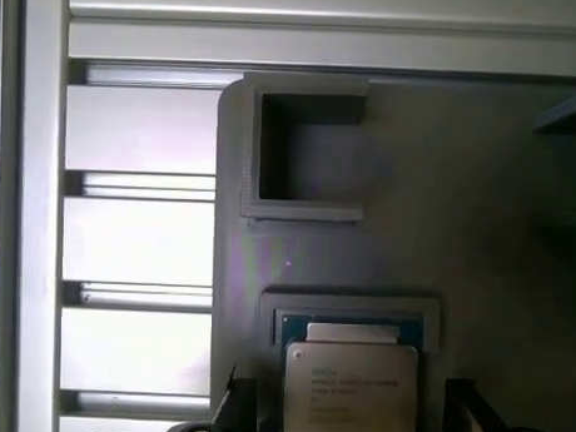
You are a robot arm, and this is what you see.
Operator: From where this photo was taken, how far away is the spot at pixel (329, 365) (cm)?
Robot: The depth is 15.3 centimeters.
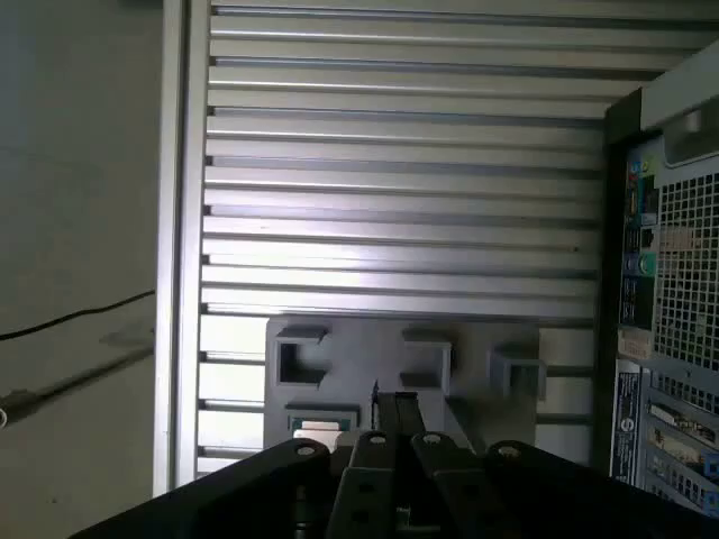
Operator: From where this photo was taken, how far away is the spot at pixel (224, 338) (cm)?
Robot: The depth is 36.2 centimeters.
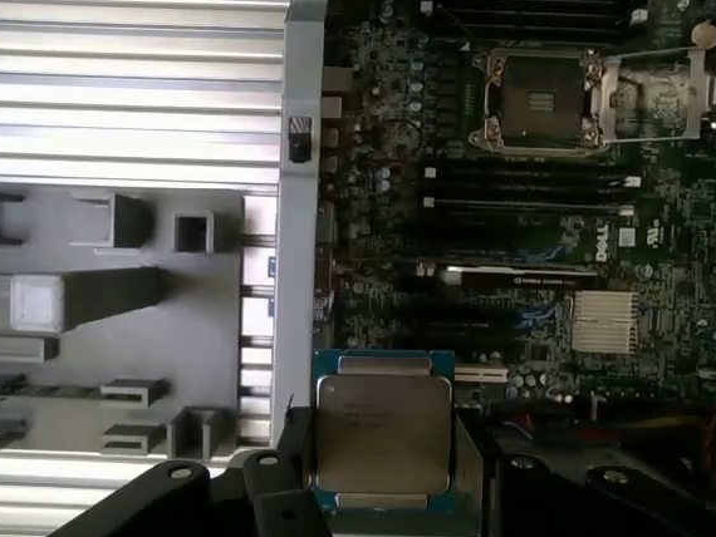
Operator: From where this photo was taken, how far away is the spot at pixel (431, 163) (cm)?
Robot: The depth is 36.1 centimeters.
